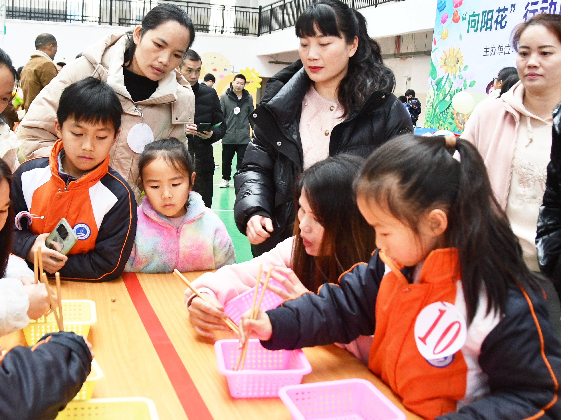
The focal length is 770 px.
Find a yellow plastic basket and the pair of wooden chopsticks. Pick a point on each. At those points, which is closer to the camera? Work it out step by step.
Yellow plastic basket: pixel (71, 320), depth ≈ 166.6 cm
Pair of wooden chopsticks: pixel (252, 315), depth ≈ 143.9 cm
Comparison: 143.9 < 166.6
Closer: pair of wooden chopsticks
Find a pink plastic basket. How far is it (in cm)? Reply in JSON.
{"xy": [341, 416], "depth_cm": 138.2}
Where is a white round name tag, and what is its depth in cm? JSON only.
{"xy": [439, 330], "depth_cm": 130.5}
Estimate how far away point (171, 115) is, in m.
2.460
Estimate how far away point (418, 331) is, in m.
1.344
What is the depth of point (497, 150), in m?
2.084
